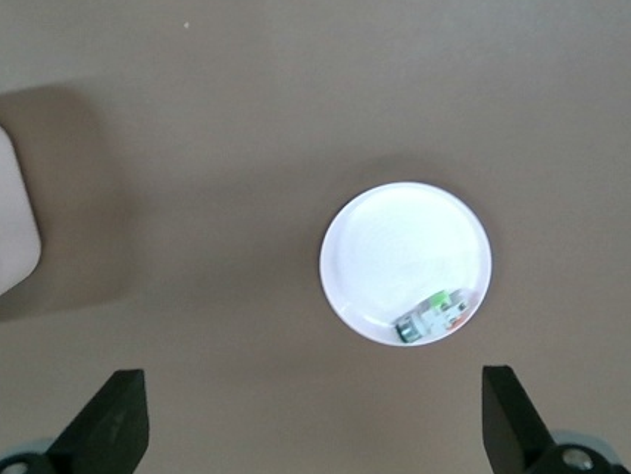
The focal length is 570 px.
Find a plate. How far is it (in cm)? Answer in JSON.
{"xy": [405, 243], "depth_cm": 62.4}
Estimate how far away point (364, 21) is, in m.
0.596
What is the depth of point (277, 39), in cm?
60.4
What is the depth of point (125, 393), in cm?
13.6
